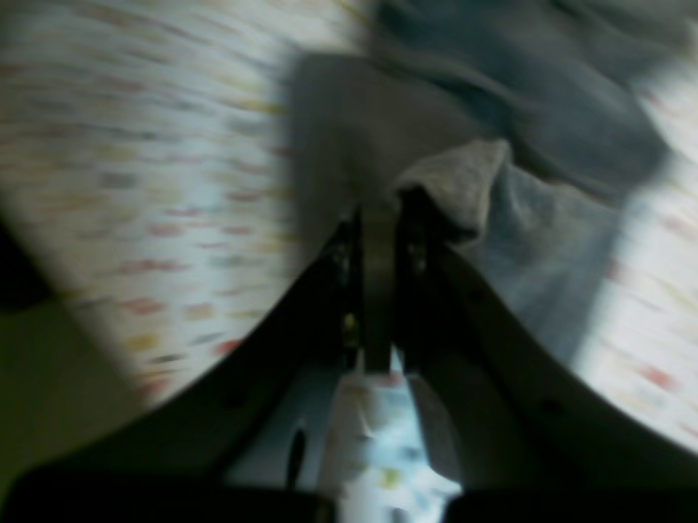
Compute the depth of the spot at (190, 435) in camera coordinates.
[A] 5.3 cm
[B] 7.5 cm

A

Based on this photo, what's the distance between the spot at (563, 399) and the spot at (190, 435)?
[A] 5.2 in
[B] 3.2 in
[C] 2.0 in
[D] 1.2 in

C

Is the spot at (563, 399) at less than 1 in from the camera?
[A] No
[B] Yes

A

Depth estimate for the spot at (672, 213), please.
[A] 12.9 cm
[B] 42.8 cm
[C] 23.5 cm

C

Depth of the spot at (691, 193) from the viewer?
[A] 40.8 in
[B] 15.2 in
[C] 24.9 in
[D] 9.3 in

D

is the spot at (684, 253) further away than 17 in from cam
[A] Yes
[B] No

B

